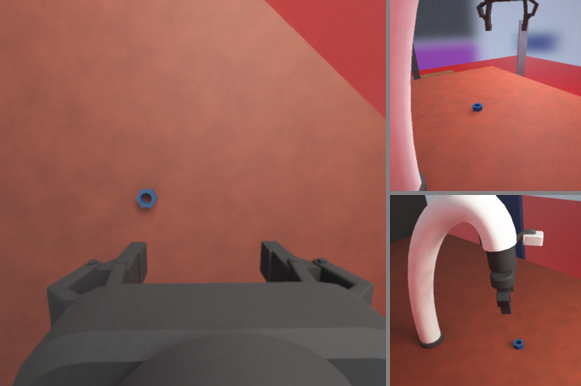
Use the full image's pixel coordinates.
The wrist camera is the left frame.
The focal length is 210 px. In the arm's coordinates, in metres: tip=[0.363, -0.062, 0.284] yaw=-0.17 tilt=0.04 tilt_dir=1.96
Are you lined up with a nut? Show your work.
Nut: at (141, 200)
Spot straight below the gripper: (197, 200)
Gap right in the picture ≈ -0.104 m
Gap up in the picture ≈ 0.001 m
Picture right, in the arm's axes = (cos(yaw), sin(yaw)) = (cos(-0.17), sin(-0.17)) = (0.986, -0.169)
Picture up, in the arm's axes = (-sin(yaw), cos(yaw)) = (0.169, 0.986)
Move = gap right × picture right + gap up × picture up = -0.104 × (0.986, -0.169) + 0.001 × (0.169, 0.986) = (-0.102, 0.019) m
Goal = tip + move = (0.363, -0.062) + (-0.102, 0.019) = (0.261, -0.043) m
Distance to move = √((-0.102)² + 0.019²) = 0.104 m
Lined up (within 0.02 m)? 0.104 ≥ 0.02, so no
